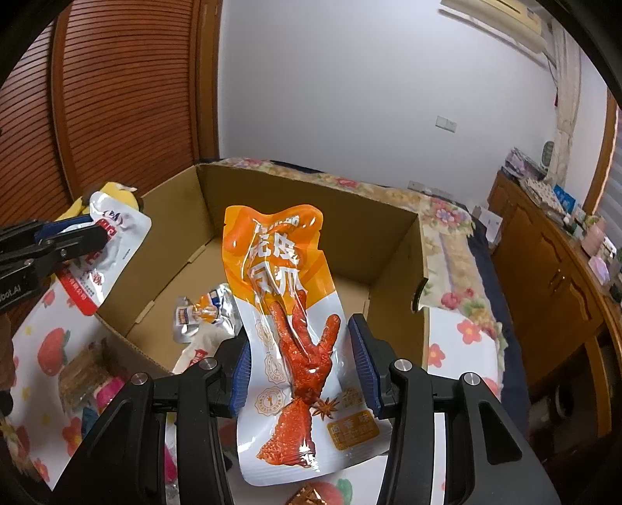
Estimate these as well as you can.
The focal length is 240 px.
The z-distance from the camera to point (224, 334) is 0.231 m.
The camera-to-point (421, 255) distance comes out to 0.189 m.
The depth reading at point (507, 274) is 1.190 m.
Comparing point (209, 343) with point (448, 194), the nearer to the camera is point (209, 343).
